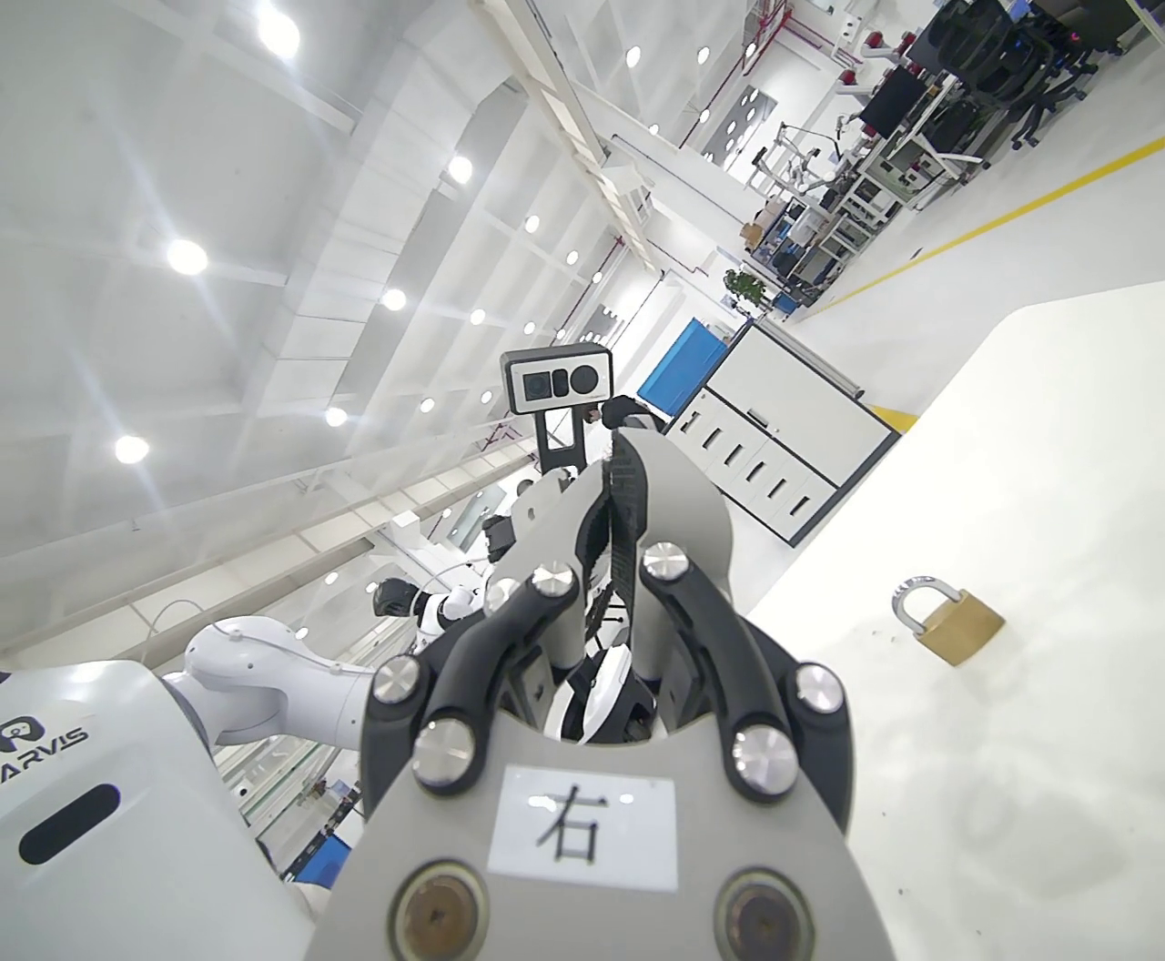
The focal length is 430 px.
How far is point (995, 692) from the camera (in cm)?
23.3
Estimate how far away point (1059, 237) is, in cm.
183.0
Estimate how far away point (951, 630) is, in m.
0.263
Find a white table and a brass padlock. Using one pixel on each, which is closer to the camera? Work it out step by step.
White table: pixel (1048, 772), depth ≈ 18.2 cm
Brass padlock: pixel (954, 625), depth ≈ 26.2 cm
Compare the depths: 18.2 < 26.2
Closer to the camera: white table
